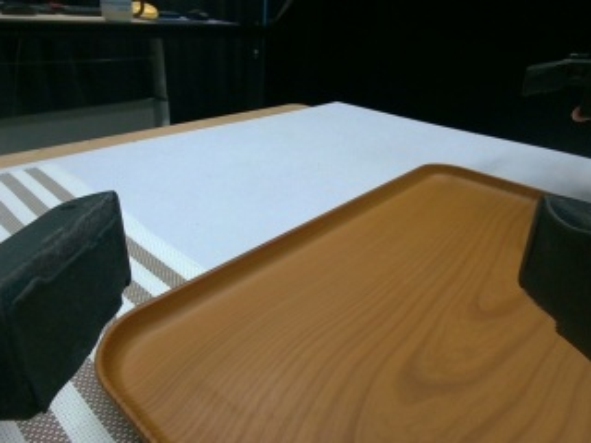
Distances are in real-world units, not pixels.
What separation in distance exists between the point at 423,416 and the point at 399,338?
0.045 m

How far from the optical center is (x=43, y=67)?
4.617 feet

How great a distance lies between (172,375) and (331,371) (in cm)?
7.1

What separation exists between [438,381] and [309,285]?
88 millimetres

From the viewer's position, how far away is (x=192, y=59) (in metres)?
1.620

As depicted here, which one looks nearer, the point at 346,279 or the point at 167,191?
the point at 346,279

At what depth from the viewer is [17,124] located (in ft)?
4.667

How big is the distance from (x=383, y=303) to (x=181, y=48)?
164.0 centimetres

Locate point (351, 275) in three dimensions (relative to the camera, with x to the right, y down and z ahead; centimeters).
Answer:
(3.5, 3.4, 25.2)

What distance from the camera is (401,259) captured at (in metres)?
0.274

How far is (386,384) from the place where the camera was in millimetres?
181

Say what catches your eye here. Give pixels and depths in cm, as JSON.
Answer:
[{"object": "tray", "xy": [385, 312], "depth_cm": 22.4}]

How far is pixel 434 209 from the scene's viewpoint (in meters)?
0.346

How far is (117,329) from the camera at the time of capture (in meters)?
0.184

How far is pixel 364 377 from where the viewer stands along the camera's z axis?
18.3cm

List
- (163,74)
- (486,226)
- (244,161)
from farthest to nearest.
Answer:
1. (163,74)
2. (244,161)
3. (486,226)

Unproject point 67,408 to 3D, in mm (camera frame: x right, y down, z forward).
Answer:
(-93, 76, 161)

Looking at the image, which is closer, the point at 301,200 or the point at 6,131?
the point at 301,200
